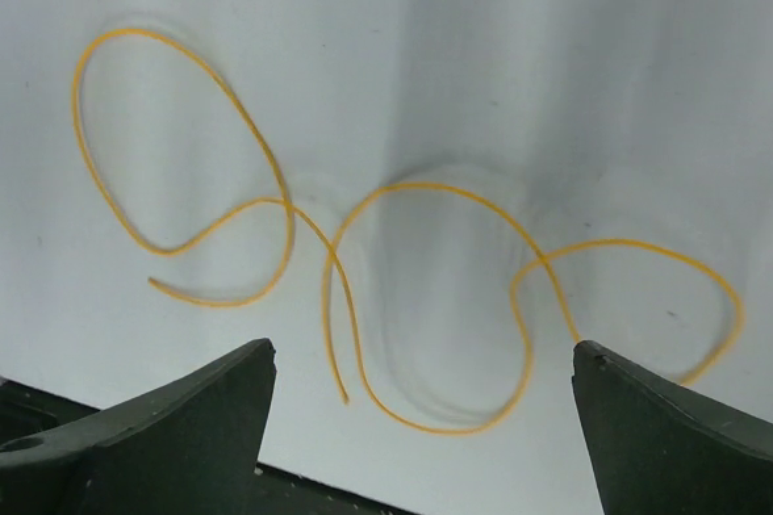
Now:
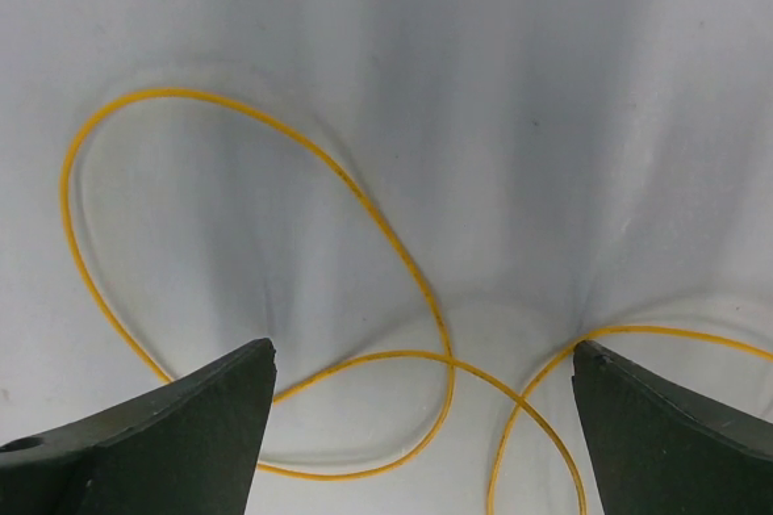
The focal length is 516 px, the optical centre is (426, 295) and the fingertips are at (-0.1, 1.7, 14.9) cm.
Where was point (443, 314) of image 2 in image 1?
[284, 179]
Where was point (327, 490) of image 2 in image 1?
[223, 317]
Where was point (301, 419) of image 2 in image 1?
[205, 259]
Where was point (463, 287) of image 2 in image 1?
[295, 159]
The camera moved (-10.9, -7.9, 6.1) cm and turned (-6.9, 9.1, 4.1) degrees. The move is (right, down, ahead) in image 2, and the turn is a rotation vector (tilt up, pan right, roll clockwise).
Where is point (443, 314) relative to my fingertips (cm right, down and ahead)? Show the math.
Match in image 1: (284, 179)
Lens distortion: small
Corrected for the turn = (284, 179) rotated by (6.9, -9.1, -4.1) degrees = (173, 117)
Parallax in x = 173 - 443 = -270 px
Pixels from centre = 173 - 426 = -253 px
Depth = (focal length · move right - pixels from centre · move ahead) / parallax = (516 · (-10.9) - (-253) · 6.1) / (-270) = (-5624.4 - (-1543.3)) / (-270) = -4081.1 / (-270) = 15.1 cm
Right of the camera = (x - centre x) · depth / focal length = (443 - 426) · 15.1 / 516 = 0.5 cm
Down from the camera = (y - centre y) · depth / focal length = (314 - 295) · 15.1 / 516 = 0.6 cm
From the fingertips = (right, down, depth) - fingertips = (0.5, 0.6, 15.1) - (-0.1, 1.7, 14.9) = (0.6, -1.1, 0.2) cm
Would the fingertips close on that exact spot? maybe
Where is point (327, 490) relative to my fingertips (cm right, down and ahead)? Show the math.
Match in image 1: (223, 317)
Lens distortion: small
Corrected for the turn = (223, 317) rotated by (6.9, -9.1, -4.1) degrees = (121, 273)
Parallax in y = 273 - 490 = -217 px
Pixels from centre = 273 - 295 = -22 px
Depth = (focal length · move down - pixels from centre · move ahead) / parallax = (516 · (-7.9) - (-22) · 6.1) / (-217) = (-4076.4 - (-134.2)) / (-217) = -3942.2 / (-217) = 18.2 cm
Right of the camera = (x - centre x) · depth / focal length = (327 - 426) · 18.2 / 516 = -3.5 cm
Down from the camera = (y - centre y) · depth / focal length = (490 - 295) · 18.2 / 516 = 6.9 cm
From the fingertips = (right, down, depth) - fingertips = (-3.5, 6.9, 18.2) - (-0.1, 1.7, 14.9) = (-3.4, 5.2, 3.3) cm
Would the fingertips close on that exact spot? no
